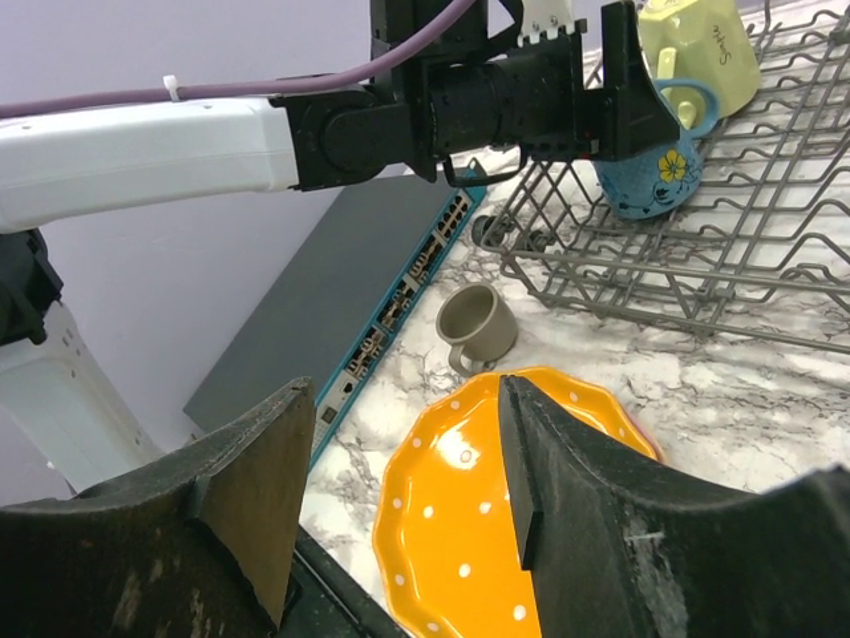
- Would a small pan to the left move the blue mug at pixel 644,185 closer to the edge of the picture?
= yes
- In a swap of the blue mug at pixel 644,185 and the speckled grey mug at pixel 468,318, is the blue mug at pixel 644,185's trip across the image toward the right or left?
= left
